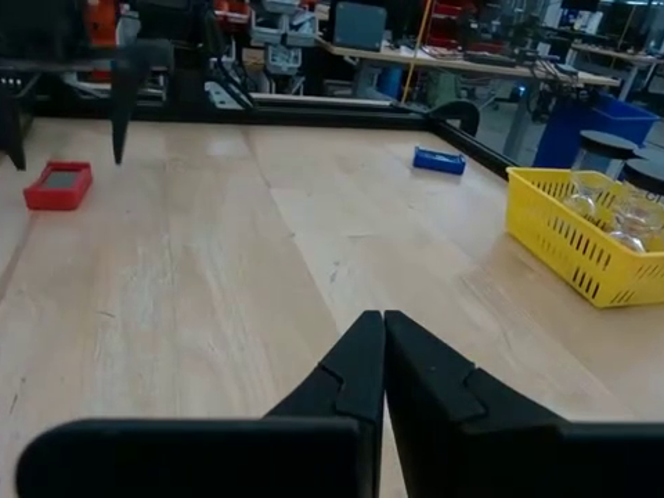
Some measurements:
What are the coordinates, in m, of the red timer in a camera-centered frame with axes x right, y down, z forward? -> (-0.221, -0.042, 0.344)
